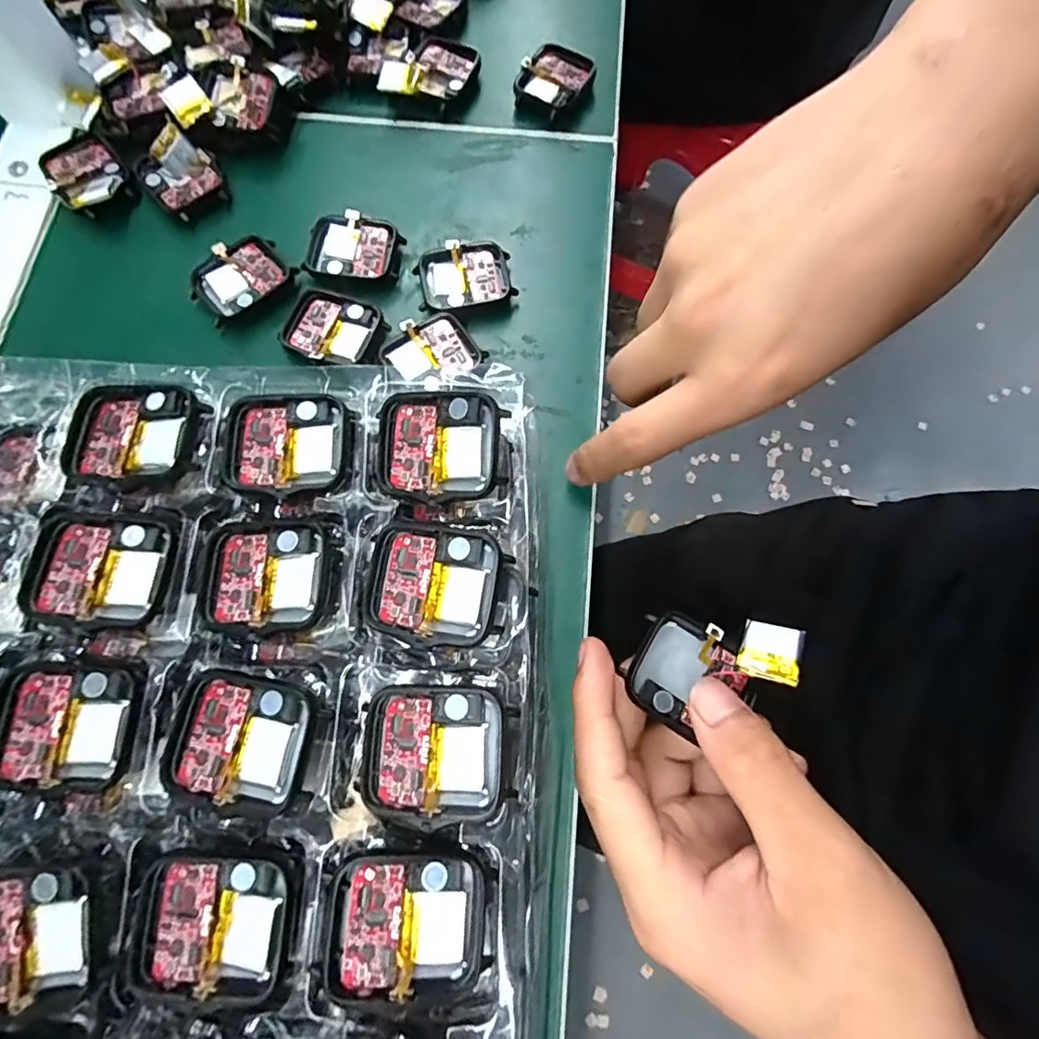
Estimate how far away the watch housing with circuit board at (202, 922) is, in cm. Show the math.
Opposite edges: (134, 930), (285, 930)
Actual span ≈ 4.4 cm
Span in pixels = 285 - 134 = 151 px
Focal length ≈ 530 px
Distance = focal length × actual span / span in pixels = 530 × 4.4 / 151 = 15.4 cm
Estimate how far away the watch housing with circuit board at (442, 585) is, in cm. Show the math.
Opposite edges: (370, 585), (497, 585)
Actual span ≈ 4.1 cm
Span in pixels = 497 - 370 = 127 px
Distance = focal length × actual span / span in pixels = 530 × 4.1 / 127 = 17.1 cm
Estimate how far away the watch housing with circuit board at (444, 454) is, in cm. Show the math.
Opposite edges: (379, 449), (499, 448)
Actual span ≈ 4.2 cm
Span in pixels = √((499 - 379)² + (449 - 448)²) = 120 px
Distance = focal length × actual span / span in pixels = 530 × 4.2 / 120 = 18.6 cm
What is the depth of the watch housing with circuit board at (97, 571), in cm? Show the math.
Opposite edges: (21, 586), (170, 586)
Actual span ≈ 5.0 cm
Span in pixels = 170 - 21 = 149 px
Distance = focal length × actual span / span in pixels = 530 × 5.0 / 149 = 17.8 cm
